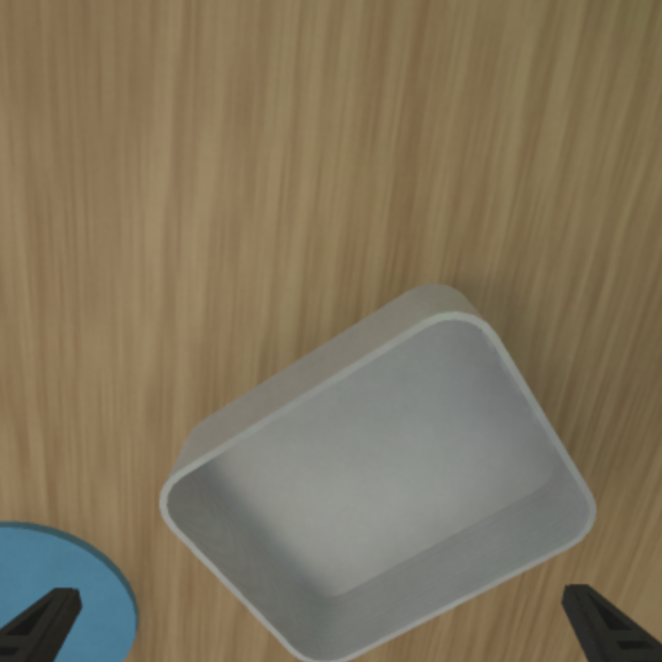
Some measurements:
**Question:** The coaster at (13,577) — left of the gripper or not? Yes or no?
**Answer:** yes

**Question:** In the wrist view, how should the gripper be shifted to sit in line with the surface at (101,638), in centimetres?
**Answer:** Just 10.8 centimeters to the left and 12.3 centimeters down.

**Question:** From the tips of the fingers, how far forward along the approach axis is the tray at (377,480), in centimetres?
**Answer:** About 9.6 centimeters.

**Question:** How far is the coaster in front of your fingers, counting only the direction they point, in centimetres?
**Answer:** The coaster: 9.2 centimeters.

